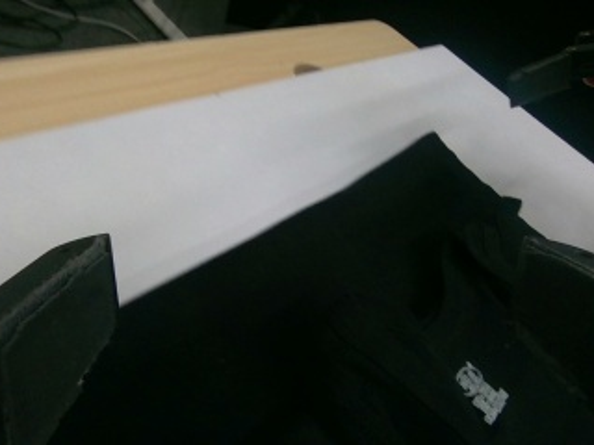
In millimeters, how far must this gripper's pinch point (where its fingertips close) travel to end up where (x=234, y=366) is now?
97

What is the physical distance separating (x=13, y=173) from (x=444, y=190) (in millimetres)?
302

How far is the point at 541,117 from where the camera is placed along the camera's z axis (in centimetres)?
55.0

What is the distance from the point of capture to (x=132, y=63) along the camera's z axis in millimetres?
327

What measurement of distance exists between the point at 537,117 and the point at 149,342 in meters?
0.572

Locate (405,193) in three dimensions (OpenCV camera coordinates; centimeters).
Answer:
(8.3, -2.2, 31.5)

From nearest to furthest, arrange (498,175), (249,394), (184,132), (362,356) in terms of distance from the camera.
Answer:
1. (249,394)
2. (362,356)
3. (184,132)
4. (498,175)

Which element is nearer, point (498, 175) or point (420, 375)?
point (420, 375)

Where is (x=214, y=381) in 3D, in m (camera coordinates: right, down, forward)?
(-0.037, 0.070, 0.177)

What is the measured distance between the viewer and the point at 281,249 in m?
0.235

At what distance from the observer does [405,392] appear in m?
0.211

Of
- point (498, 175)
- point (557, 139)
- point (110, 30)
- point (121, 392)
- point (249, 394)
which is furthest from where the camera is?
point (110, 30)

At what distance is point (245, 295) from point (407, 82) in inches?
13.46

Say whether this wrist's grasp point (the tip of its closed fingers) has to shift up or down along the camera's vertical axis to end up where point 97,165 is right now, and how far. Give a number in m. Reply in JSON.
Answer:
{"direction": "up", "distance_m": 0.040}

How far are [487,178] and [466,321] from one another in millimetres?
179

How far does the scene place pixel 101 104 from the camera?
0.286m

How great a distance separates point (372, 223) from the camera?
28.0 cm

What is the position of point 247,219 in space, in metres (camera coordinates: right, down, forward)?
(-0.030, -0.002, 0.244)

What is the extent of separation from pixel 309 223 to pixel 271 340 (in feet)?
0.275

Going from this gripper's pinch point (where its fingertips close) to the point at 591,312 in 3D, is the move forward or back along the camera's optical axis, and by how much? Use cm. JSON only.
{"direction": "back", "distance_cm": 4.3}

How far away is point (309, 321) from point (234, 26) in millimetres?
1501

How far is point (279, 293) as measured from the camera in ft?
0.709

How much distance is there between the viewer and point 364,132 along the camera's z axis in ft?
1.166

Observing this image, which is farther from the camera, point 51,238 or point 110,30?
point 110,30

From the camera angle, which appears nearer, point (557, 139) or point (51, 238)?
point (51, 238)

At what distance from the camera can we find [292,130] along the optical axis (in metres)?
0.317

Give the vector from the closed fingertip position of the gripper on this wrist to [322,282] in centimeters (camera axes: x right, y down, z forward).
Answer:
(1.0, 2.7, 11.9)
